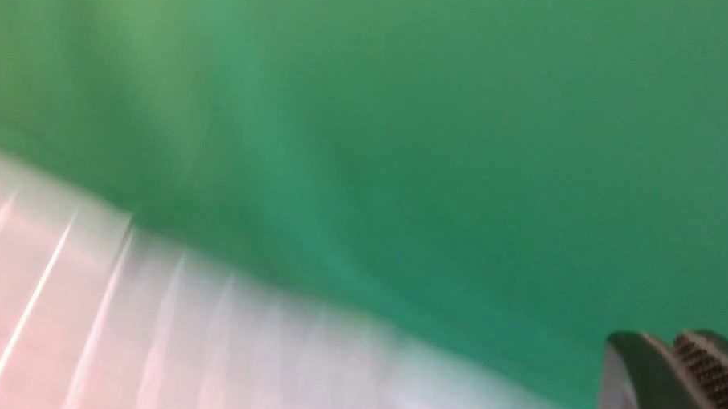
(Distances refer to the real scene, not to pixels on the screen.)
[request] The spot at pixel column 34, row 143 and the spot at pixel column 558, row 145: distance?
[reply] 34.6 cm
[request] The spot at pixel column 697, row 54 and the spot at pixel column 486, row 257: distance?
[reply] 17.7 cm
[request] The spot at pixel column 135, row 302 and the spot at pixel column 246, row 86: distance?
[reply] 16.6 cm
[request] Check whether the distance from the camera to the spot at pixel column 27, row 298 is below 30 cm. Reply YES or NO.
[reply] NO
